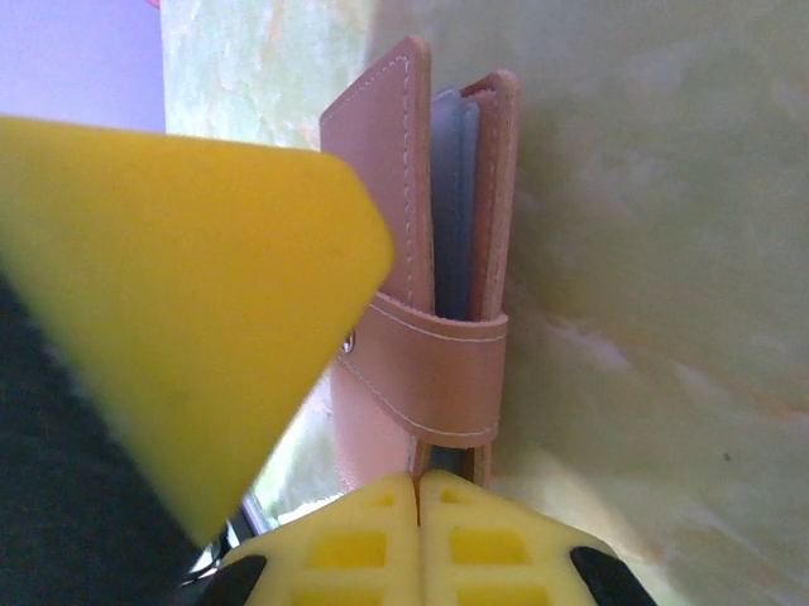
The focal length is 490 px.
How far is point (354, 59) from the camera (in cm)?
15.0
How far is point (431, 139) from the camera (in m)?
0.093
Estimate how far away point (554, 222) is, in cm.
9.7
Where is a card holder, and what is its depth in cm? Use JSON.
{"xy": [413, 375], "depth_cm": 8.4}
